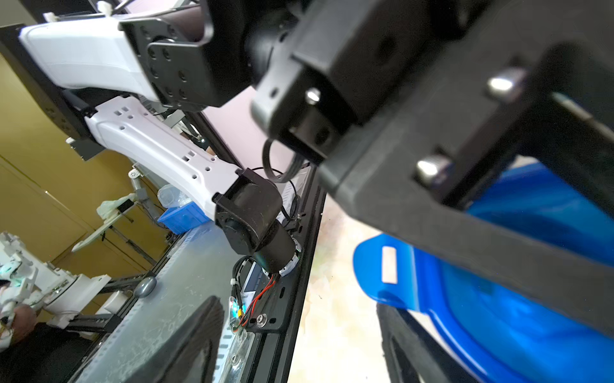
estimated 3D distance, the surface at (154, 151) to the surface at (311, 330) (cm): 28.1
camera-nearest of the surface at (217, 34) and the surface at (154, 151): surface at (217, 34)
farther of the surface at (390, 147) and the surface at (88, 28): surface at (88, 28)
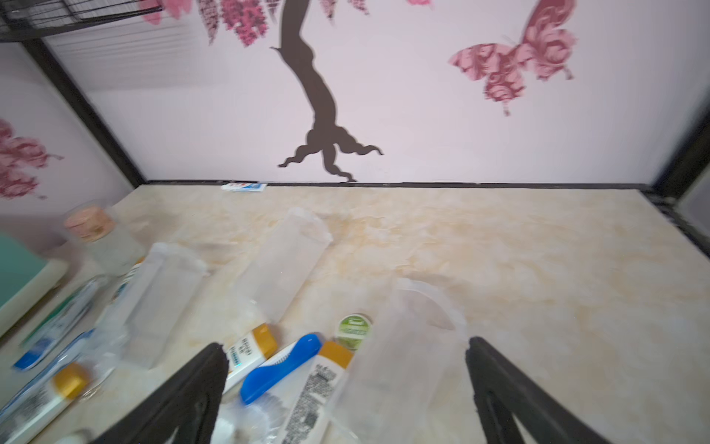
estimated 3D distance, the surface at (600, 43) to the surface at (95, 32) (cm): 91.5
camera-nearest of the surface at (509, 268) and the surface at (414, 141): surface at (509, 268)
farther of the surface at (171, 228) and the surface at (600, 43): surface at (171, 228)
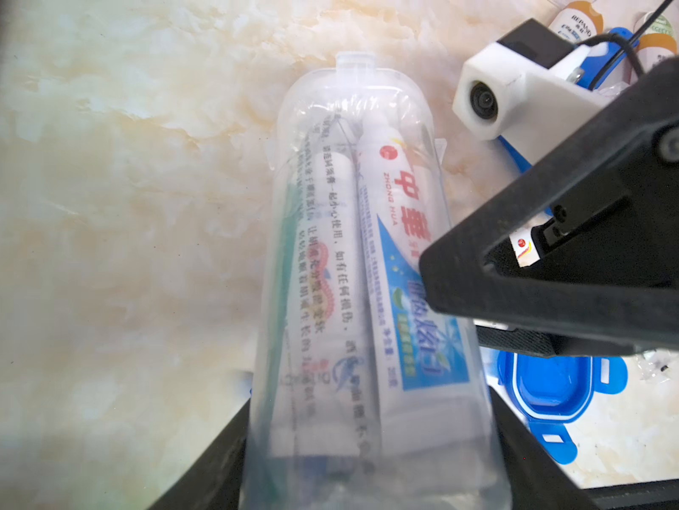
estimated 3D distance, the surface at (331, 206) to the surface at (156, 195) (cm): 15.8
camera-nearest of the surface at (246, 341) and the surface at (603, 57): surface at (246, 341)
farther of the surface at (370, 135) and the surface at (69, 65): surface at (69, 65)
